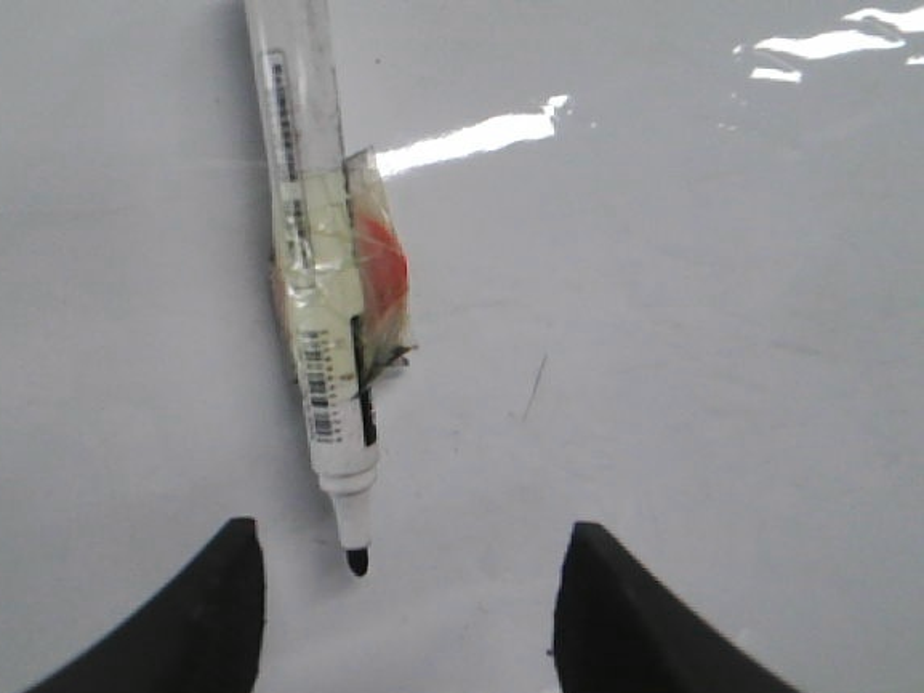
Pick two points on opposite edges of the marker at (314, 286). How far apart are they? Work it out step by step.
Real size ≈ 1.6 cm
Endpoints: (280, 290), (361, 281)
Size in the image = √((361 − 280)² + (290 − 281)²) = 81 px
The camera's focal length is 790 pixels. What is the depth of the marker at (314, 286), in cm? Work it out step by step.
Depth = focal length × real size ÷ size in the image = 790 × 1.6 ÷ 81 = 15.6 cm
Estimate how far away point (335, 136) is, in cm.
15.4
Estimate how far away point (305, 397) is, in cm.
16.3
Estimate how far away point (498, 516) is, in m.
0.198
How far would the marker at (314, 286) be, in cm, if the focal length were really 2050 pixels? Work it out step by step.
Depth = focal length × real size ÷ size in the image = 2050 × 1.6 ÷ 81 = 40.5 cm
